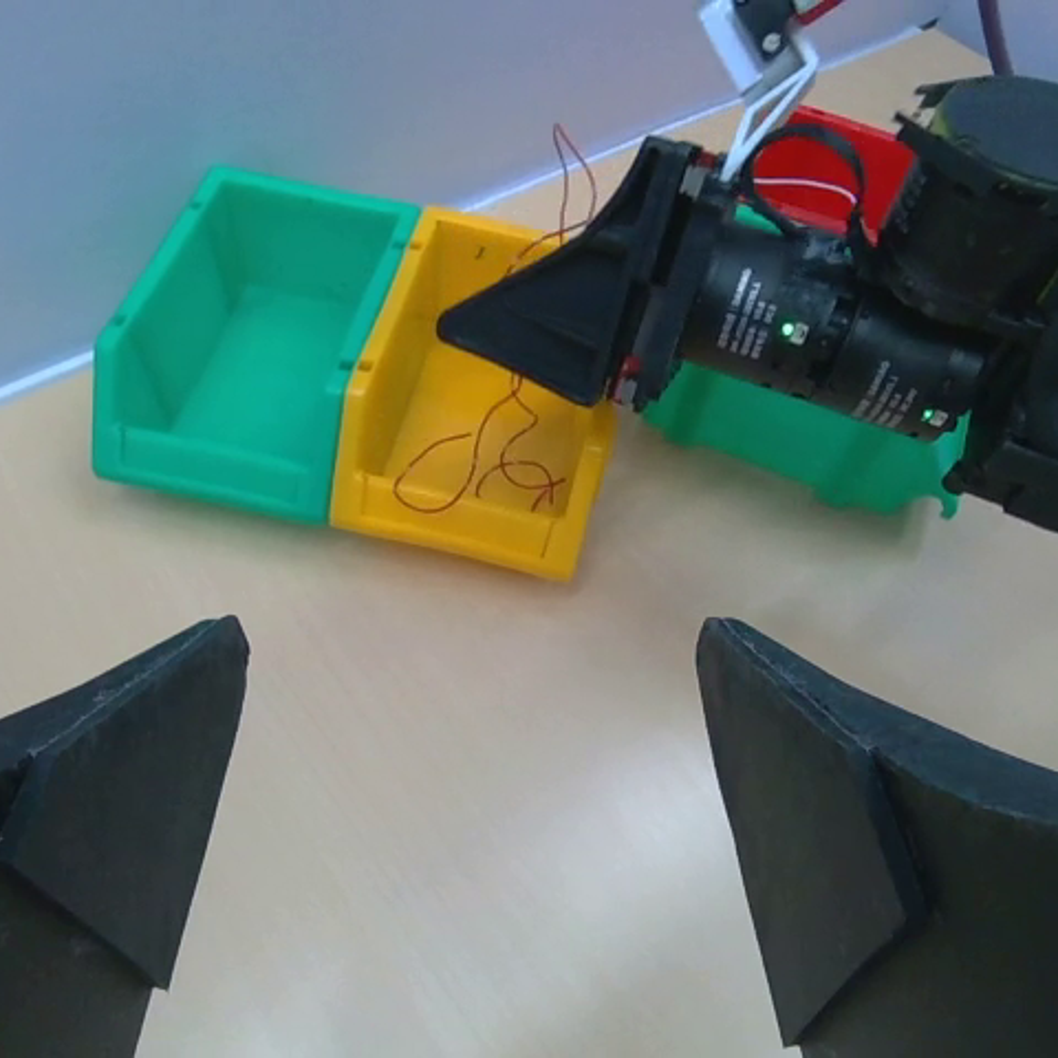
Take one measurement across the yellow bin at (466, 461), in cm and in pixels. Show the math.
Physical span ≈ 12.2 cm
Edge pixels: (359, 359), (614, 423)
Span in the image = √((614 − 359)² + (423 − 359)²) = 263 px
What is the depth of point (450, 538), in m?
0.410
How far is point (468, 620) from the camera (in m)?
0.424
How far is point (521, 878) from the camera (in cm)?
36.1
